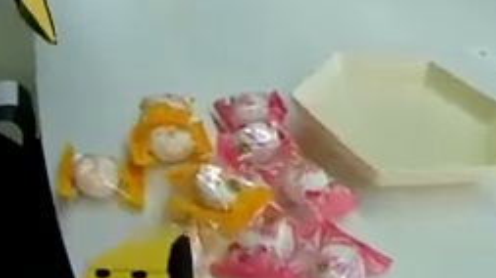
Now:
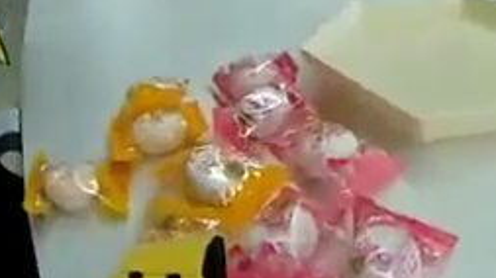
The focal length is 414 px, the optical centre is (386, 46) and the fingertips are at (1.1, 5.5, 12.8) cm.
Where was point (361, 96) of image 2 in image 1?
[335, 145]
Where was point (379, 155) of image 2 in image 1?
[344, 192]
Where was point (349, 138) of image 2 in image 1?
[322, 175]
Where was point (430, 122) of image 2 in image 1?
[383, 173]
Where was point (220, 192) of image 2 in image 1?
[222, 202]
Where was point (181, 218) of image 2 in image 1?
[193, 217]
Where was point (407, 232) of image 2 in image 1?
[357, 251]
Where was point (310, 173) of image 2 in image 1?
[291, 198]
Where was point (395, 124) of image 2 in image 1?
[358, 170]
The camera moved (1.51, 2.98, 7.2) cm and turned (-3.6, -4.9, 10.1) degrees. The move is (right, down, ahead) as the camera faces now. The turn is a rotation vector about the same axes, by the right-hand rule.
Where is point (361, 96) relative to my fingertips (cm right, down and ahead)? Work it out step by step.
Same point in image 1: (335, 145)
Lens distortion: small
With the camera's turn undone = (335, 145) rotated by (3.6, 4.9, -10.1) degrees = (386, 122)
Shift in y = 122 - 96 = 26 px
Pixels from centre = 122 - 46 = 76 px
Depth = (focal length · move down - pixels from centre · move ahead) / shift = (414 · 2.98 - 76 · 7.2) / 26 = (1233.72 - 547.2) / 26 = 686.52 / 26 = 26.4 cm
Right of the camera = (x - centre x) · depth / focal length = (361 - 386) · 26.4 / 414 = -1.6 cm
Down from the camera = (y - centre y) · depth / focal length = (96 - 46) · 26.4 / 414 = 3.2 cm
Offset = (right, down, depth) - fingertips = (-1.6, 3.2, 26.4) - (1.1, 5.5, 12.8) = (-2.7, -2.3, 13.6) cm
Between the fingers? no
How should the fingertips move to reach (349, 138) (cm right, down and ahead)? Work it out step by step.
Same point in image 1: (322, 175)
Lens distortion: small
With the camera's turn undone = (322, 175) rotated by (3.6, 4.9, -10.1) degrees = (379, 152)
Shift in x = 379 - 349 = 30 px
Pixels from centre = 379 - 386 = -7 px
Depth = (focal length · move right - pixels from centre · move ahead) / shift = (414 · 1.51 - (-7) · 7.2) / 30 = (625.14 - (-50.4)) / 30 = 675.54 / 30 = 22.5 cm
Right of the camera = (x - centre x) · depth / focal length = (349 - 386) · 22.5 / 414 = -2.0 cm
Down from the camera = (y - centre y) · depth / focal length = (138 - 46) · 22.5 / 414 = 5.0 cm
Offset = (right, down, depth) - fingertips = (-2.0, 5.0, 22.5) - (1.1, 5.5, 12.8) = (-3.1, -0.5, 9.7) cm
Between the fingers? no
